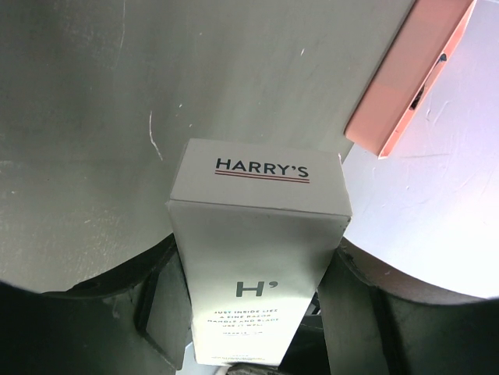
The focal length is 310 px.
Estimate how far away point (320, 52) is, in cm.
32.7
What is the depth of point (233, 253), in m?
0.10
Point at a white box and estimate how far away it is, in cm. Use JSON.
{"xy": [260, 214], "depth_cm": 8.8}
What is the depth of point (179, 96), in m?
0.19
